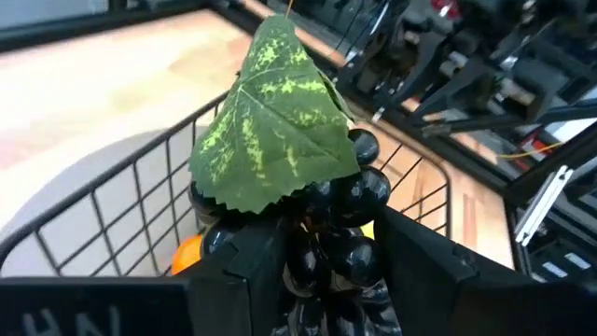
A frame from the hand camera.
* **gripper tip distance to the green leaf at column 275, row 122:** 1.7 inches
